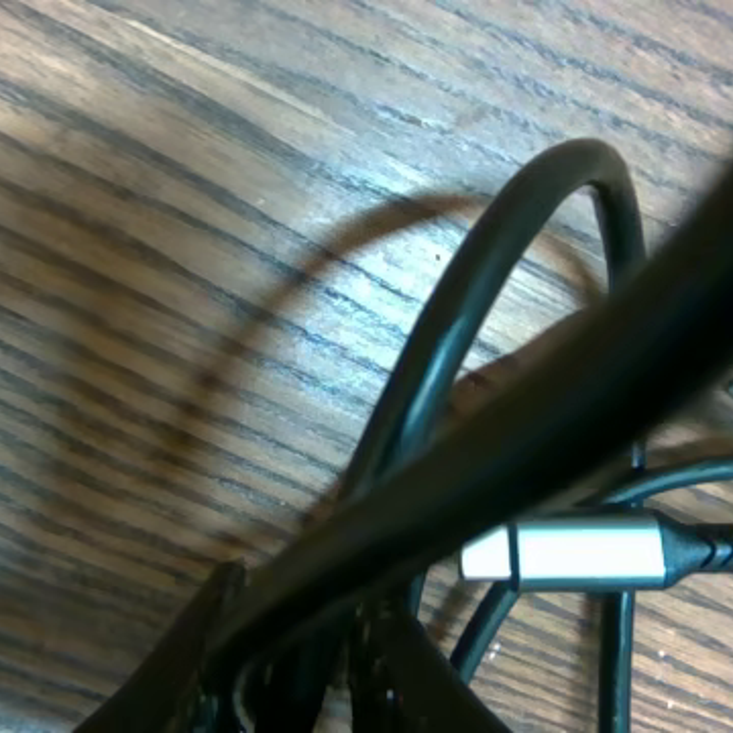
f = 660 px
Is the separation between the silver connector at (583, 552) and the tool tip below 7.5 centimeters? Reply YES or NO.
YES
